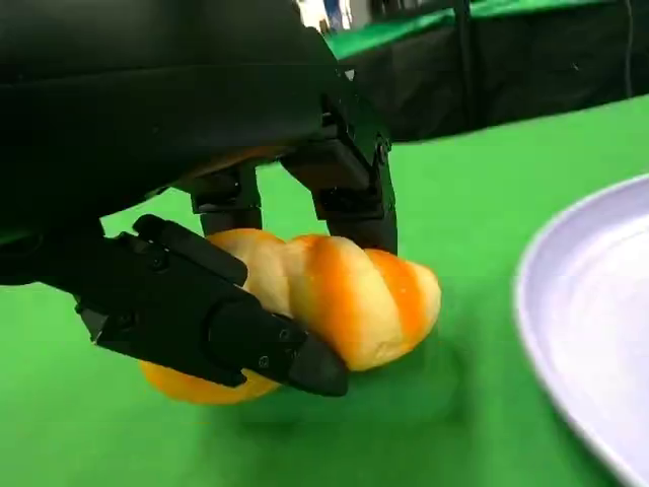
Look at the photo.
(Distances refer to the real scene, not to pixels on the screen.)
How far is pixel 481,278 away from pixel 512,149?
approx. 18.7 cm
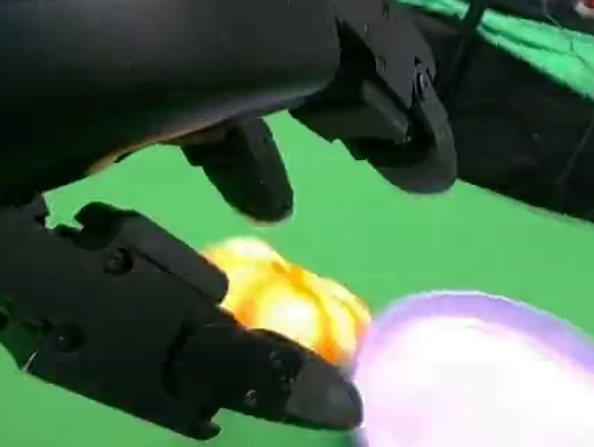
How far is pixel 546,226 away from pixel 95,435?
approx. 43.4 cm
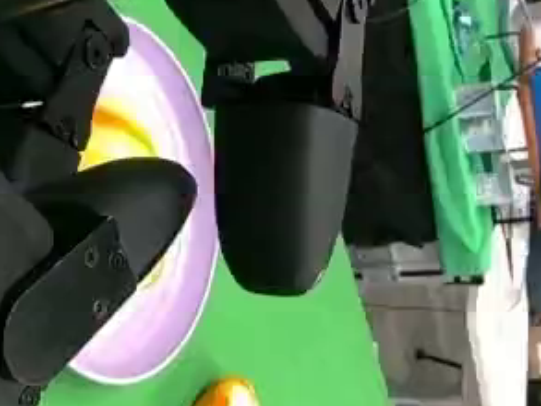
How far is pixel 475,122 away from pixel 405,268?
approx. 25.3 cm
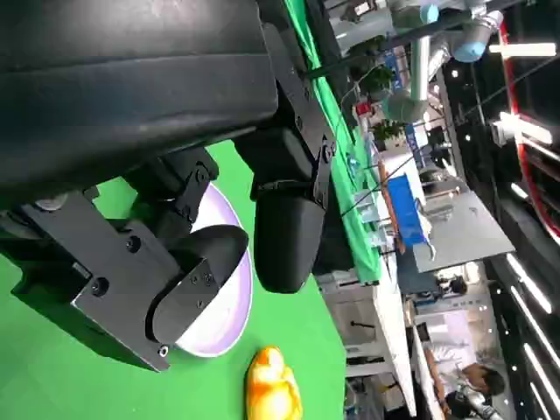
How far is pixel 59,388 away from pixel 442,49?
approx. 171.4 cm
